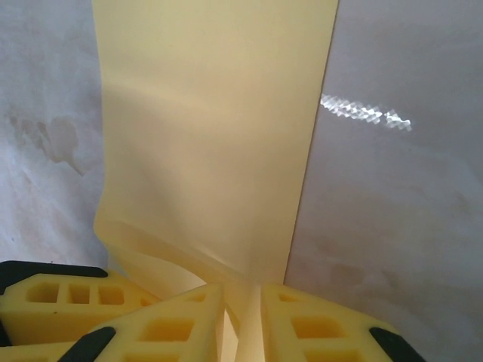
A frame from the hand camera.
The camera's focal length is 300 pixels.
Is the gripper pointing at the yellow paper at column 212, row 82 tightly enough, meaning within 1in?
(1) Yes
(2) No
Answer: 2
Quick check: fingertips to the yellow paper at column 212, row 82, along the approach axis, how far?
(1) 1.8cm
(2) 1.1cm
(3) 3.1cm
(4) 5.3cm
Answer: 3
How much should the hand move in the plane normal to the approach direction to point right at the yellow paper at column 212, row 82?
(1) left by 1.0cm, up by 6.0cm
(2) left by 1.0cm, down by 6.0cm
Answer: 1
